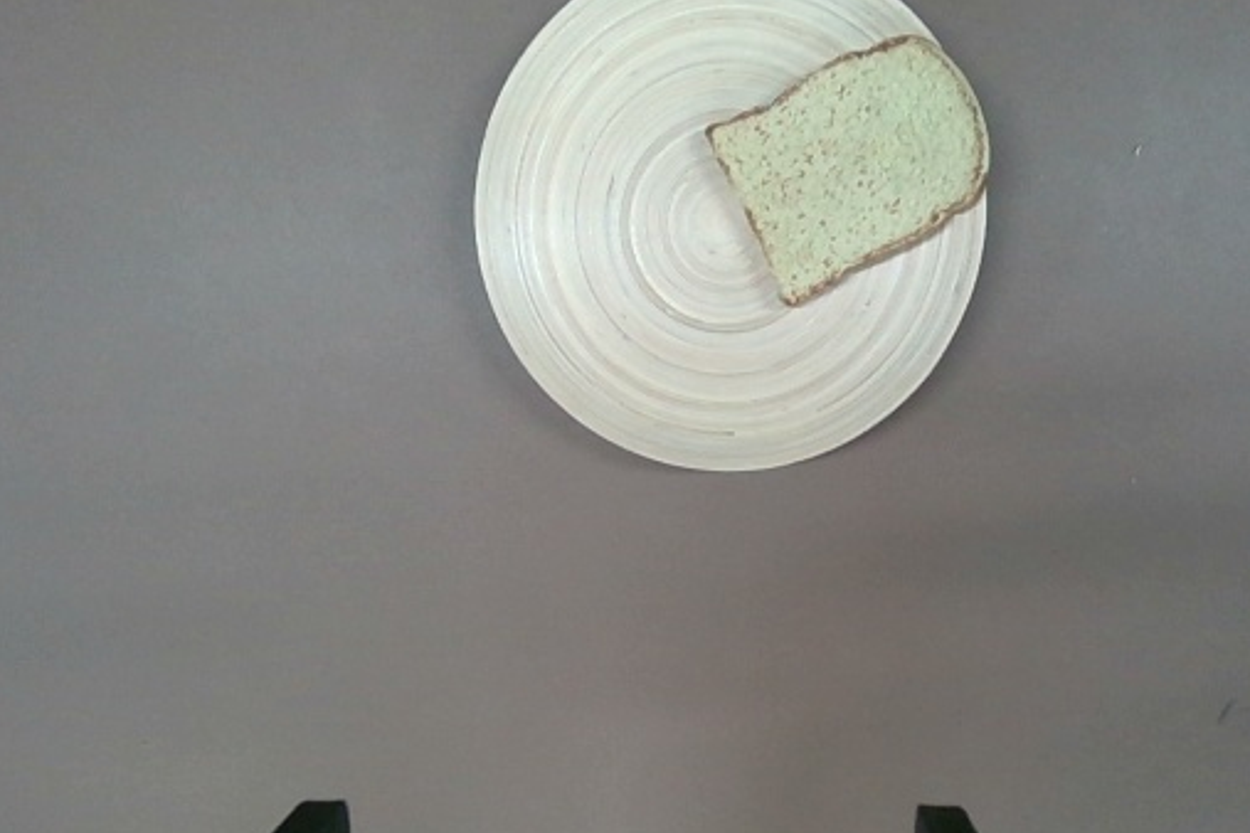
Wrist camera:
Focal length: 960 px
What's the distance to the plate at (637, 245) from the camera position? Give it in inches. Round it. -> 23 in
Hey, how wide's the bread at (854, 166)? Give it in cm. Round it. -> 14 cm
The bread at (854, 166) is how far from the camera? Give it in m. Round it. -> 0.55 m
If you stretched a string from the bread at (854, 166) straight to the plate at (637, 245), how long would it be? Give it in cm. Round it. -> 14 cm
